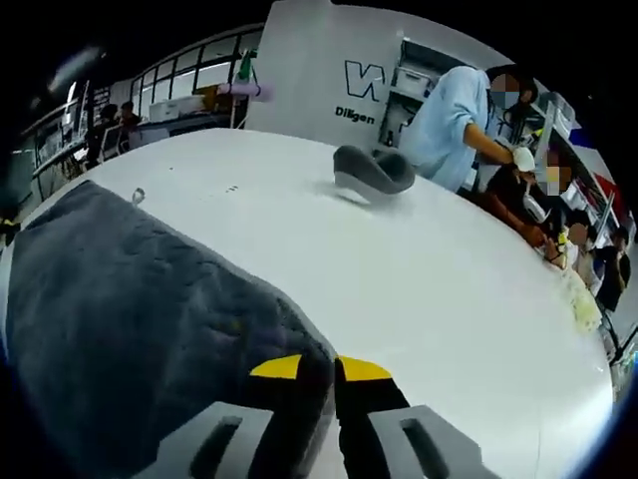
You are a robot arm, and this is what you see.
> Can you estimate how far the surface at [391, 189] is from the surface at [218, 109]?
approx 256.5cm
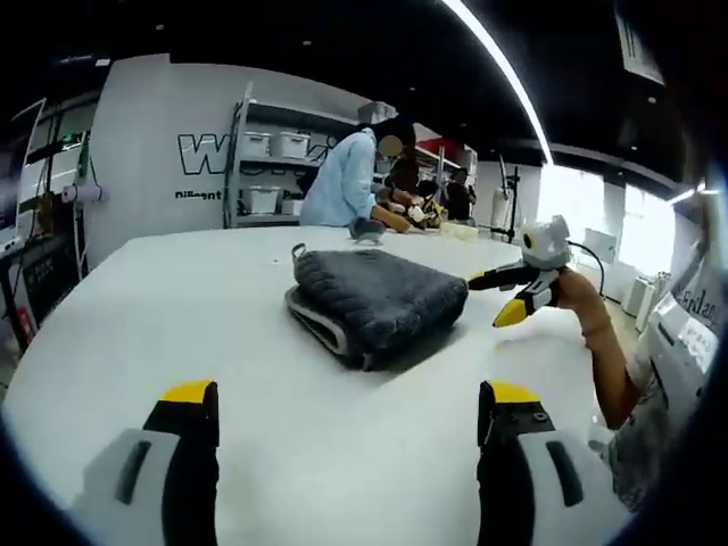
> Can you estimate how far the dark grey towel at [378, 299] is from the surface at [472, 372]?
approx 12.3cm
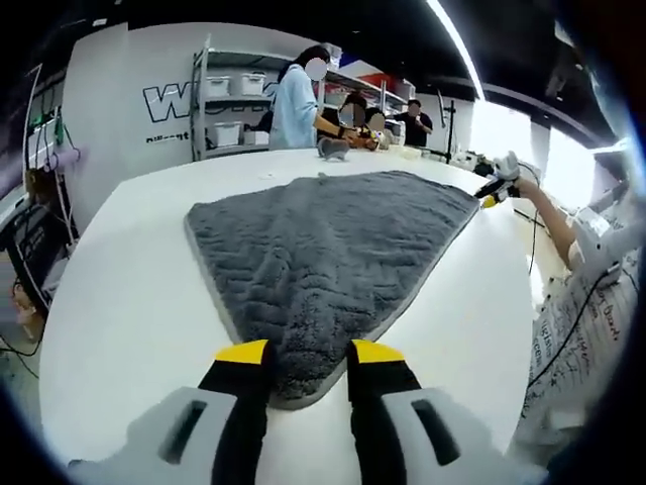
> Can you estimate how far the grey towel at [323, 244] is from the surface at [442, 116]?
approx 221.9cm
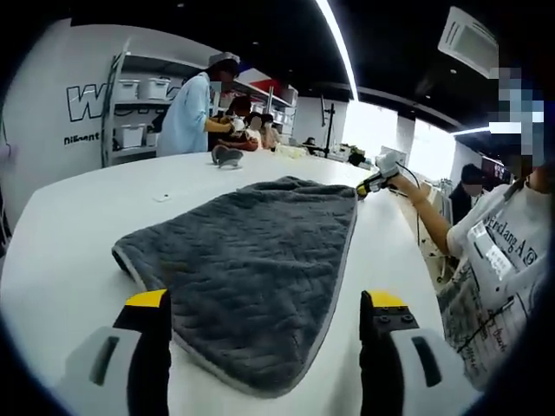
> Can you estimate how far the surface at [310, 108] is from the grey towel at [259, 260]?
approx 610.5cm
